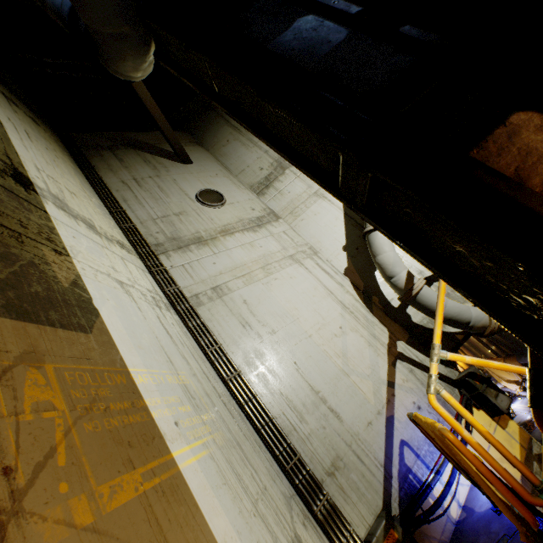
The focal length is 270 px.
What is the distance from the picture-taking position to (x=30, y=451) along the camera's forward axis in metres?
1.28

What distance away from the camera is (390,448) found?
429 centimetres

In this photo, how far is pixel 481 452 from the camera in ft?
8.80

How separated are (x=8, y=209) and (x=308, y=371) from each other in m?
4.55

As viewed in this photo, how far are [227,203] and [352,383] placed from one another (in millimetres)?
5531

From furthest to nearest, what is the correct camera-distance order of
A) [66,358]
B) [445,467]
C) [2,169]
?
1. [445,467]
2. [2,169]
3. [66,358]

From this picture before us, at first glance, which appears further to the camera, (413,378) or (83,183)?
(83,183)

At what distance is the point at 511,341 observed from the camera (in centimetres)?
1698

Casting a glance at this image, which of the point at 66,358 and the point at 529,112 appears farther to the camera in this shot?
the point at 66,358

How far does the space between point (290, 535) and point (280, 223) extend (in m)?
6.40

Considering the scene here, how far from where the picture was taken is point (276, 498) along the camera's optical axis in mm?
2971

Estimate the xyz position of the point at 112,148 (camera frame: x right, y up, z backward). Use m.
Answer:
(-4.67, 3.60, -7.96)

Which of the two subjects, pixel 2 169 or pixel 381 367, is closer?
pixel 2 169

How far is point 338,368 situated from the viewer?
5.01 metres

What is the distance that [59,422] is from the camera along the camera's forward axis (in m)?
1.51

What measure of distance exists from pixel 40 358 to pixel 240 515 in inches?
77.7

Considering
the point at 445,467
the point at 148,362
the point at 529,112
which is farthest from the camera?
the point at 445,467

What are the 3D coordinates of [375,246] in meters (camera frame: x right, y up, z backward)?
(2.21, 0.53, -5.77)

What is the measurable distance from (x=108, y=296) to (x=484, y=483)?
179 inches

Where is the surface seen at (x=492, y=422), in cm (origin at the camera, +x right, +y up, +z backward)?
(418, -284, -513)

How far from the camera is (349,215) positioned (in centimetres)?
752

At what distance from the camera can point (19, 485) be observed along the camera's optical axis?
116 cm

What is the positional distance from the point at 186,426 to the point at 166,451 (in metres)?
0.47
